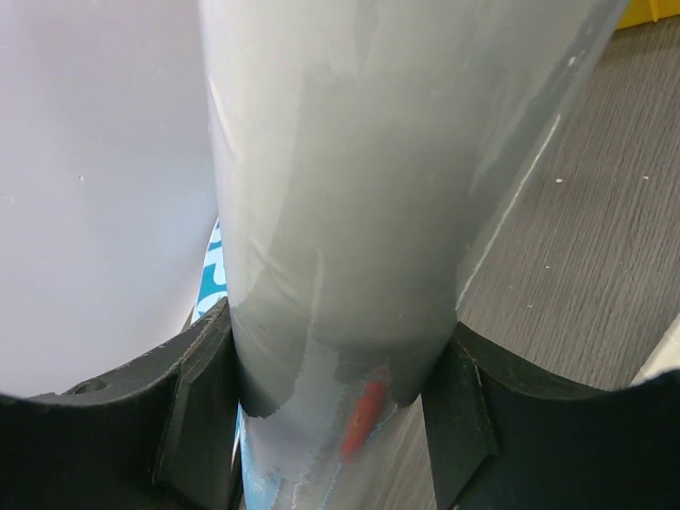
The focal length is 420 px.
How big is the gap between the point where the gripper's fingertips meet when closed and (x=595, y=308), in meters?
0.232

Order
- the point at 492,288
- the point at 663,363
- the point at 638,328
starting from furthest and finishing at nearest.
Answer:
1. the point at 492,288
2. the point at 638,328
3. the point at 663,363

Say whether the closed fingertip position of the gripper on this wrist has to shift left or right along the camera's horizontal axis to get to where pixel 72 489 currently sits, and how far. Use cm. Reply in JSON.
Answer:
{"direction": "left", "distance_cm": 3.2}

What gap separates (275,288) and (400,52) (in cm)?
4.5

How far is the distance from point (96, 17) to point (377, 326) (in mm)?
699

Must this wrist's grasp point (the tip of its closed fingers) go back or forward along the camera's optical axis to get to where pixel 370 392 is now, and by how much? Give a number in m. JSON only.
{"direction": "back", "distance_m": 0.053}

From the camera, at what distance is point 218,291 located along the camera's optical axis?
0.631 metres

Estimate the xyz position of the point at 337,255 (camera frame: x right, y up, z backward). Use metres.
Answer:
(-0.001, 0.000, -0.068)

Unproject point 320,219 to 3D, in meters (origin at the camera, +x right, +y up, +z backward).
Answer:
(-0.003, 0.006, -0.065)

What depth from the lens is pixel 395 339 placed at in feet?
0.276

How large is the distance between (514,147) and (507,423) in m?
0.044

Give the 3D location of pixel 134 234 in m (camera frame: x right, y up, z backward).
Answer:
(-0.328, 0.037, -0.657)

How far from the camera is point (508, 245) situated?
356mm

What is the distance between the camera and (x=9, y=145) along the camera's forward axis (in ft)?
1.775

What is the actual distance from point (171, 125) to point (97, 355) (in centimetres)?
38.3

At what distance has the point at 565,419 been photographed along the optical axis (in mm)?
51

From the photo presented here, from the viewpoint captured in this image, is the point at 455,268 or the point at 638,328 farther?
the point at 638,328

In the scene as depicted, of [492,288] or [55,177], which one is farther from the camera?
[55,177]

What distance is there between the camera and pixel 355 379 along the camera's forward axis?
0.092 m

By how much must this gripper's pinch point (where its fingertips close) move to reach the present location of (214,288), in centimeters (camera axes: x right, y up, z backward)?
(-19.3, -3.0, -49.4)

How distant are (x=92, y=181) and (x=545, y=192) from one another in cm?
60.0

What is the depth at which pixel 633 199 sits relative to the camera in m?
0.304

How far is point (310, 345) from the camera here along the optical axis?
0.278 ft

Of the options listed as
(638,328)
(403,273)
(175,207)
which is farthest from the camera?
(175,207)

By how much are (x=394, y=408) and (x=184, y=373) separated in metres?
0.054

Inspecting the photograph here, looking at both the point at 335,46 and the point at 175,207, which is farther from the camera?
the point at 175,207

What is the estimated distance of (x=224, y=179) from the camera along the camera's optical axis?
2.85 inches
